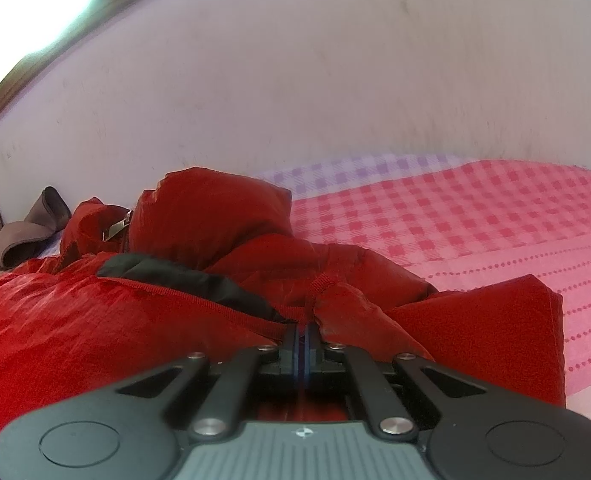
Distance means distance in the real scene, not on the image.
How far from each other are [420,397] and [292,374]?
3.7cm

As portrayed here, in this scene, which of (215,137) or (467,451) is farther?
(215,137)

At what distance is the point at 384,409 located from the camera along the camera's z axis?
0.058 metres

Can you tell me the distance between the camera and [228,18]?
1.061 ft

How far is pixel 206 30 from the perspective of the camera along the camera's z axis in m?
0.332

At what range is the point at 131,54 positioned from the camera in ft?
1.129

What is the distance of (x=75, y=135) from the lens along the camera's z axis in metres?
0.400

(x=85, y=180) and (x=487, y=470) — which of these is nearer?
(x=487, y=470)

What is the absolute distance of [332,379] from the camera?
0.281 feet

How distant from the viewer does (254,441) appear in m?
0.051

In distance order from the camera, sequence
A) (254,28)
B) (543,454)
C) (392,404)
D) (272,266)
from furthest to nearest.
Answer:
(254,28) > (272,266) > (392,404) > (543,454)

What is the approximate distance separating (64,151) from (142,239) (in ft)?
1.268

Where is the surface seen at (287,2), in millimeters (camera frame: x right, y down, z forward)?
(-13, -293, 309)

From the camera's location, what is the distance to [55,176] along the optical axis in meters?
0.439

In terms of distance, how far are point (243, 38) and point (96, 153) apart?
0.280 meters

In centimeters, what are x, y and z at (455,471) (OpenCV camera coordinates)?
(2.7, 3.9, 3.8)

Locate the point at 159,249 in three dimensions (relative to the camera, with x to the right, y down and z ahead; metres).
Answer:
(-0.091, 0.005, 0.197)

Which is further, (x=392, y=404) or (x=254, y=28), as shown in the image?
(x=254, y=28)

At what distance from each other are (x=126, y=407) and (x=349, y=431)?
0.048 metres

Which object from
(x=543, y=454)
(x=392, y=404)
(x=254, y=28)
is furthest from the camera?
(x=254, y=28)

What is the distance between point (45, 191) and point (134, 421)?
60.8cm

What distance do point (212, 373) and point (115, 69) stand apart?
1.511 ft

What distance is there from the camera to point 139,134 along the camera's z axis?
1.321 feet
